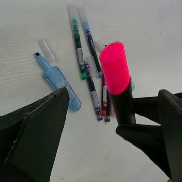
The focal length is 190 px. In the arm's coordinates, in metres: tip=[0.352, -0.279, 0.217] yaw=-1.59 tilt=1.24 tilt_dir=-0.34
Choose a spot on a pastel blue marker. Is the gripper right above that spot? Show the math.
Pastel blue marker: pixel (57, 82)
Spot straight below the gripper: (112, 93)
Offset right in the image ≈ 0.032 m, ignoring height (the point only appears left of the landing spot because of the viewpoint)
Offset up in the image ≈ 0.036 m
Image right, in the arm's axes = (cos(yaw), sin(yaw)) = (cos(-1.59), sin(-1.59)) = (-0.019, -1.000)
Image up, in the arm's axes = (-sin(yaw), cos(yaw)) = (1.000, -0.019)
Move = offset right * image right + offset up * image up = 0.032 * (-0.019, -1.000) + 0.036 * (1.000, -0.019) = (0.035, -0.033) m
Target = tip + move = (0.352, -0.279) + (0.035, -0.033) = (0.387, -0.312) m
Distance to move = sqrt(0.035^2 + (-0.033)^2) = 0.048 m
Lined up (within 0.02 m)? 0.048 >= 0.02, so no
